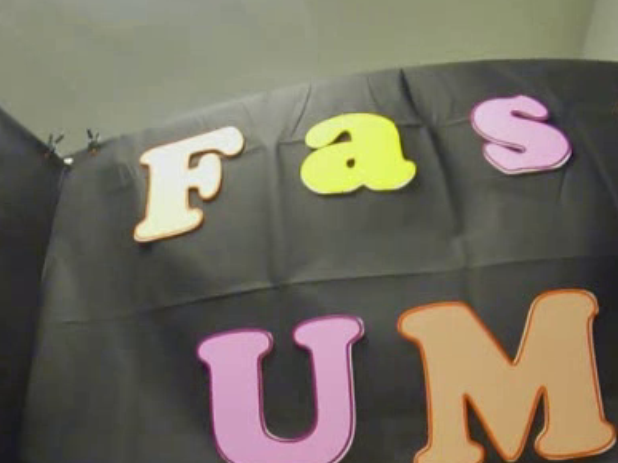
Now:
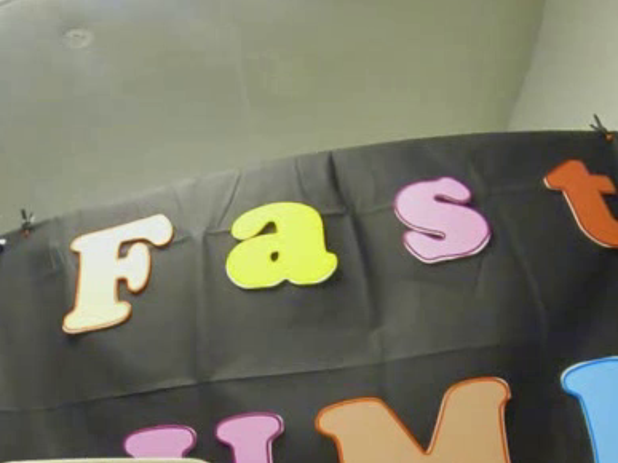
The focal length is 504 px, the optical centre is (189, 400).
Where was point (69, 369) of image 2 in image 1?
[141, 277]
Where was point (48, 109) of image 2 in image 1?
[108, 37]
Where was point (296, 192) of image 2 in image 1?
[369, 105]
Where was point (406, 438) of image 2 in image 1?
[492, 346]
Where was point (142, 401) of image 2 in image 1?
[217, 305]
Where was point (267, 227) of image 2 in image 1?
[342, 136]
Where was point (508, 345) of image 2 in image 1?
[595, 258]
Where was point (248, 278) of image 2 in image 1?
[324, 184]
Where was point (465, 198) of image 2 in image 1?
[543, 115]
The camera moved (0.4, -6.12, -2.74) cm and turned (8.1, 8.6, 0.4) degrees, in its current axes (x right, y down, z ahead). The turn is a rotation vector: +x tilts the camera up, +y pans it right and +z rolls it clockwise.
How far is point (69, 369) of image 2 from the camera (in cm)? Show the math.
In image 1: (141, 277)
Lens distortion: too large to triangulate
Estimated depth ≈ 98.7 cm
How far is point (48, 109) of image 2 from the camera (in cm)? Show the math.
In image 1: (108, 37)
Lens distortion: too large to triangulate
Estimated depth ≈ 143.7 cm
